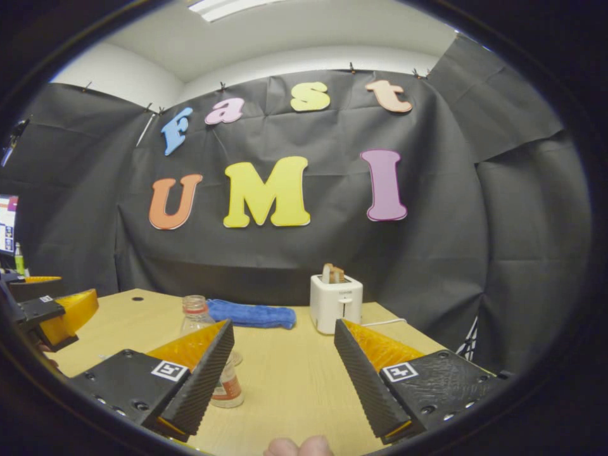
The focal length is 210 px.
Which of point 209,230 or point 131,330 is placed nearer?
point 131,330

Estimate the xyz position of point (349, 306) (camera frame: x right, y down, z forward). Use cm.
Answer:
(12.0, 22.4, 47.4)

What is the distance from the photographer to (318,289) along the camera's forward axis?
516 mm

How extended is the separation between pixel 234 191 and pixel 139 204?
1.878 feet

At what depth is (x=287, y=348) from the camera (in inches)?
16.36

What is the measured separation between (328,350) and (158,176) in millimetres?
1099

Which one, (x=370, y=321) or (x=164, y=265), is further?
(x=164, y=265)

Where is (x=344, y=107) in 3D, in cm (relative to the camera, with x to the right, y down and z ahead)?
(19.9, -62.6, 76.6)

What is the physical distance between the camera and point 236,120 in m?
0.79

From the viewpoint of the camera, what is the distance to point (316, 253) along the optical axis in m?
0.69

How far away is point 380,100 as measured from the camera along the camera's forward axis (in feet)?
2.46

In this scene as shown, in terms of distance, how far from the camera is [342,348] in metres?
0.12

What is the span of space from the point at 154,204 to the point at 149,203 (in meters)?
0.04

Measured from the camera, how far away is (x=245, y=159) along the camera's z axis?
0.76m

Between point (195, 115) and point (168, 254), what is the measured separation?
858 mm

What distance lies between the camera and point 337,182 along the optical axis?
708 millimetres

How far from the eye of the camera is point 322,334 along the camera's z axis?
0.49 meters

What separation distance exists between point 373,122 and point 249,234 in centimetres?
74.6

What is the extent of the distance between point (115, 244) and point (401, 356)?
1.26m

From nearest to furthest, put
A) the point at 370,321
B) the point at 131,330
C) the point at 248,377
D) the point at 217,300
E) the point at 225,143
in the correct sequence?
the point at 248,377 < the point at 131,330 < the point at 370,321 < the point at 217,300 < the point at 225,143

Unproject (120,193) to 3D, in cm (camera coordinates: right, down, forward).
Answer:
(-102.9, -23.5, 78.2)

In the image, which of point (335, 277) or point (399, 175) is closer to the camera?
point (335, 277)

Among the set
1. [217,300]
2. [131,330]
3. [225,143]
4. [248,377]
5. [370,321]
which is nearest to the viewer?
[248,377]
